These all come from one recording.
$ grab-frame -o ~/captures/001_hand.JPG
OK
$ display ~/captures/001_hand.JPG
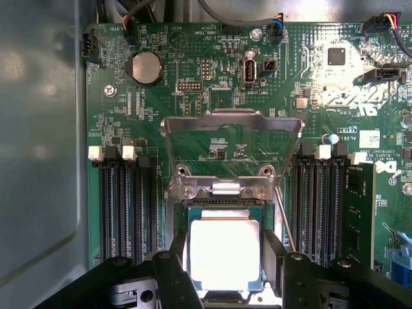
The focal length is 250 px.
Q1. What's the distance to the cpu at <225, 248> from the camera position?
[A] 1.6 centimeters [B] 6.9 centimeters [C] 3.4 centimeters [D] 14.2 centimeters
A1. D

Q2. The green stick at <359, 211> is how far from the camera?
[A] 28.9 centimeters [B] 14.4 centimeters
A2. B

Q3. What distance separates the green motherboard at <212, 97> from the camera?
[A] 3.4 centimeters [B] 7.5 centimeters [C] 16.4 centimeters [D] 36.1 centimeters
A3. C

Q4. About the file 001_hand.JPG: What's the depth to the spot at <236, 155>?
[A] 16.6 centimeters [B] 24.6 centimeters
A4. A

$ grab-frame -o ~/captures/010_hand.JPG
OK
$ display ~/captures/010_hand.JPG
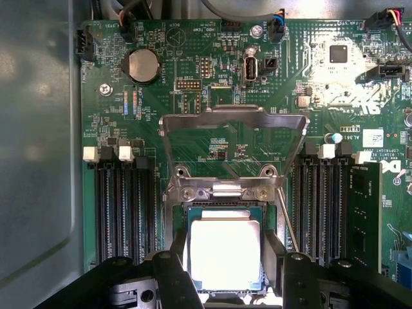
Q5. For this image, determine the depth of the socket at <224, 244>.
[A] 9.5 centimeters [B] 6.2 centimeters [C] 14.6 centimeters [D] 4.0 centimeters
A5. C

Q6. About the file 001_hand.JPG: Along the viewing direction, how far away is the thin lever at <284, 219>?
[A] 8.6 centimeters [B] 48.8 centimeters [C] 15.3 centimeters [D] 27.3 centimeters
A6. C

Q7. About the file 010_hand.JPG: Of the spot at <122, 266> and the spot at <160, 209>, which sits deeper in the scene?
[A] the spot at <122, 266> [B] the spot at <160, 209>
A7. B

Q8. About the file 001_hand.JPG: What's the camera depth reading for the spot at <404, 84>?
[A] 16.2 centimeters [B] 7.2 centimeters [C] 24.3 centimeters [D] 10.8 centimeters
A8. A

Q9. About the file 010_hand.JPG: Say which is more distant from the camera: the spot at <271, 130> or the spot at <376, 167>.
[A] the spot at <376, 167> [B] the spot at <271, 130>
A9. B

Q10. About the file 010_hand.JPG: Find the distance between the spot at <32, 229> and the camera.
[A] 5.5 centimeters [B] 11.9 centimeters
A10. B

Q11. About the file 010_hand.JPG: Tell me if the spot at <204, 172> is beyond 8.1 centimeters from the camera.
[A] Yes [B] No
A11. A

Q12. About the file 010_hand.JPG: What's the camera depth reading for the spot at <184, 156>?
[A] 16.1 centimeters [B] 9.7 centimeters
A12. A

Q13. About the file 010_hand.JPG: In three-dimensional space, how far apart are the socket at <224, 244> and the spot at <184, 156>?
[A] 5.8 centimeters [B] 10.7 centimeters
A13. A

